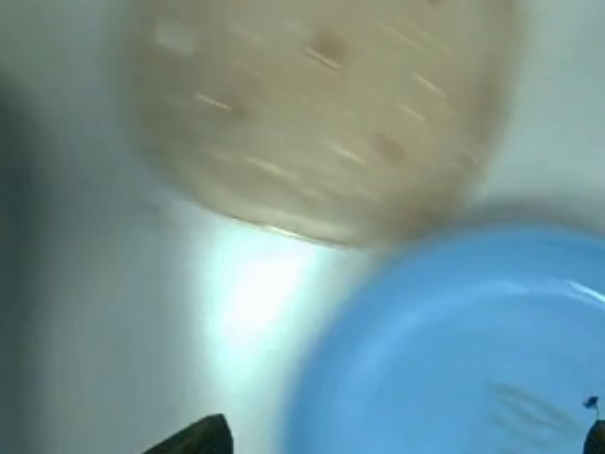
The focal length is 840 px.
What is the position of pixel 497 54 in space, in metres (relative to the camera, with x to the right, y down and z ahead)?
(0.076, -0.067, 0.327)

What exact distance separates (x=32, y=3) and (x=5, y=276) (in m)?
0.109

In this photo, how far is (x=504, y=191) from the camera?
334 mm

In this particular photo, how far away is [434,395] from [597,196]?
10.7cm

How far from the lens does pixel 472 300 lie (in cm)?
33.7

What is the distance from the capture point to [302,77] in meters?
0.339

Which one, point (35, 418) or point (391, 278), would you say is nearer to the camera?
point (391, 278)

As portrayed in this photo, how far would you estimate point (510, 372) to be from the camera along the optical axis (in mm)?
339

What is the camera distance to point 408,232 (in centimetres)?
34.1

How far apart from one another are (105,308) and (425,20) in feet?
0.582

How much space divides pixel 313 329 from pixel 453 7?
141mm

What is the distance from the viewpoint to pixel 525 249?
329 millimetres

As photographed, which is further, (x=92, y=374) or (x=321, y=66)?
(x=92, y=374)

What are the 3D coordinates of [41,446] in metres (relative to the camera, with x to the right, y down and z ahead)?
(-0.114, 0.097, 0.377)

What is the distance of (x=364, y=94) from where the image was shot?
336 mm

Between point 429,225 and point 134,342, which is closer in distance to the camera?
point 429,225

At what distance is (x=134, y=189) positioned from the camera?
0.358 metres

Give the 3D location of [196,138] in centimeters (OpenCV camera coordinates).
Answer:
(-4.1, -3.4, 34.9)

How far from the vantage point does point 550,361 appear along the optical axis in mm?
335

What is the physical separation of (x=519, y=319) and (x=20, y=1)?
0.233 metres

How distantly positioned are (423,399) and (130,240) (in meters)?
0.139
